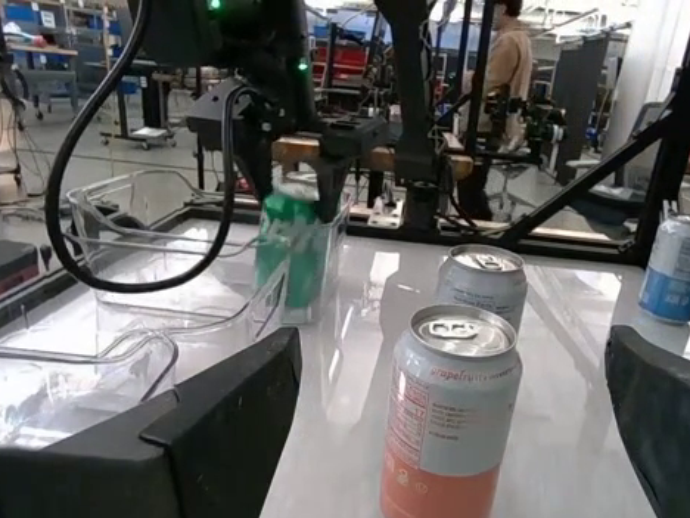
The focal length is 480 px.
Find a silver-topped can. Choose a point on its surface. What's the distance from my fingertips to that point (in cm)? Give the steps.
Where the fingertips would meet: at (455, 353), depth ≈ 11.0 cm
Silver-topped can: at (482, 275), depth ≈ 32.1 cm
Ahead = object depth - fingertip depth = 32.1 - 11.0 = 21.1 cm
Right of the fingertips ≈ 3.8 cm
Down from the fingertips ≈ -1.5 cm
Distance = √(ahead² + right² + down²) = √(21.1² + 3.8² + (-1.5)²) = 21.5 cm
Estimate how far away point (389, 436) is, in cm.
25.4
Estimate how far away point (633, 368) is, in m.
0.091
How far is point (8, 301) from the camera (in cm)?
43.6
